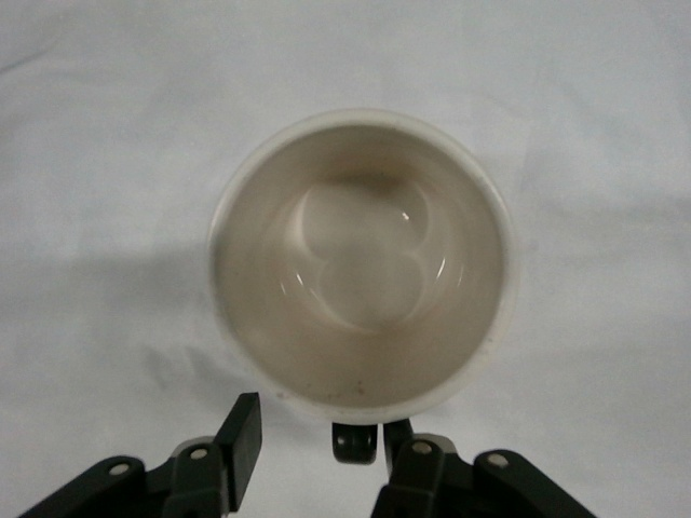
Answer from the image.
Question: fingertips to the mug located at (x=362, y=264) under 9 cm?
Answer: Yep.

